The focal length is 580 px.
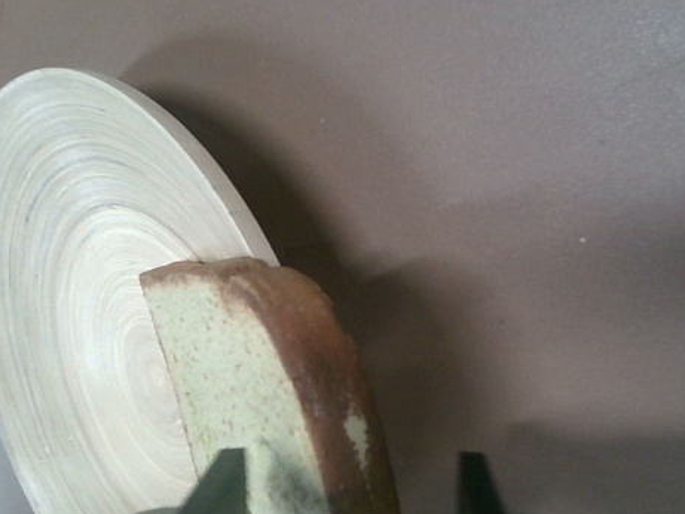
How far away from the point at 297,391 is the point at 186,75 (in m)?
0.171

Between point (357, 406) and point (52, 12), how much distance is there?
0.290 m

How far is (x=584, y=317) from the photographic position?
16.0 cm

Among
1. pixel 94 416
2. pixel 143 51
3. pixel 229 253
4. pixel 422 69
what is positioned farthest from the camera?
pixel 94 416

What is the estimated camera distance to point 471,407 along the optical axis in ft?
0.629

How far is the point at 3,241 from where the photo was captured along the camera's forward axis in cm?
33.7

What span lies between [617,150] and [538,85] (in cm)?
2.9

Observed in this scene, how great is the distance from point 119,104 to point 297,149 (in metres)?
0.069

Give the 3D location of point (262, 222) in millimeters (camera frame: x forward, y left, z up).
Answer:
(242, 33, 14)

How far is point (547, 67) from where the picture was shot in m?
0.154

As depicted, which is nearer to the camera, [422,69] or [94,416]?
[422,69]

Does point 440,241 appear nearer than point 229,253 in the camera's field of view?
Yes

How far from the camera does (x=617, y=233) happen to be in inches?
5.89

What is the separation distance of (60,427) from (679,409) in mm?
347

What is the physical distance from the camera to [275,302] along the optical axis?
0.478 ft

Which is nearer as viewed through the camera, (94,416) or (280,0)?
(280,0)

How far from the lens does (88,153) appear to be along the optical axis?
268 millimetres

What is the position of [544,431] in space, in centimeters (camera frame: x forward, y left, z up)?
(17.5, -6.4, -5.5)

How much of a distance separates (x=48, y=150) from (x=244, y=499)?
20.3 cm

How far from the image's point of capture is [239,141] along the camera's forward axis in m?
0.242

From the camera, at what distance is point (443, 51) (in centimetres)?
17.4

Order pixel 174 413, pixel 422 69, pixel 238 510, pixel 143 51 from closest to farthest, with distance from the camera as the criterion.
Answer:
pixel 238 510, pixel 422 69, pixel 143 51, pixel 174 413

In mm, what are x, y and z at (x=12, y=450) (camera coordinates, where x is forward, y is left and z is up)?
(375, 207, -122)
